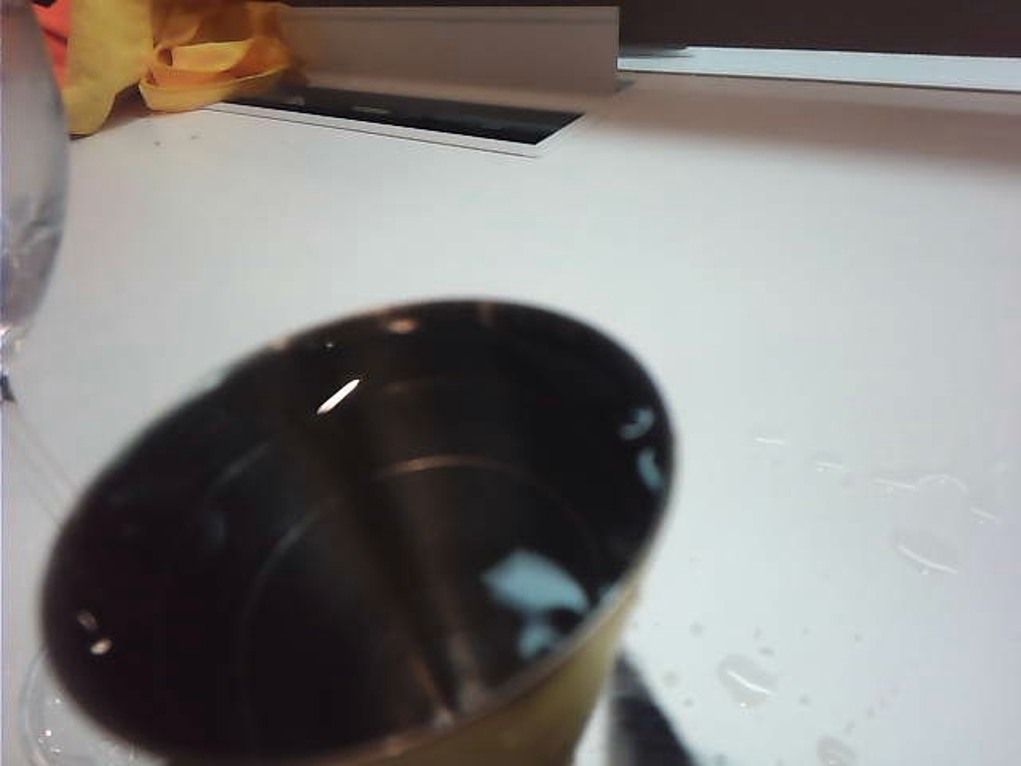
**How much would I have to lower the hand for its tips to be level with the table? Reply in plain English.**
To bring its tips level with the table, the hand must descend 2.8 inches.

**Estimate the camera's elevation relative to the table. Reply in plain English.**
The lens's height over the table is 6.2 inches.

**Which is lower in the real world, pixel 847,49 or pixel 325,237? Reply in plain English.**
Of pixel 847,49 and pixel 325,237, pixel 325,237 is lower.

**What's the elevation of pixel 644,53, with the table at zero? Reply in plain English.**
Pixel 644,53 is 0.6 inches above the table.

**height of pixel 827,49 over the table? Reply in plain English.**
Relative to the table, the height of pixel 827,49 is 0.9 inches.

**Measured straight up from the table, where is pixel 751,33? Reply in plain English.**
Measured up from the table, pixel 751,33 is at 1.2 inches.

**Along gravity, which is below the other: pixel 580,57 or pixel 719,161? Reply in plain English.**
The one that's lower is pixel 719,161.

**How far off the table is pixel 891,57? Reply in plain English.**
Measured up from the table, pixel 891,57 is at 0.7 inches.

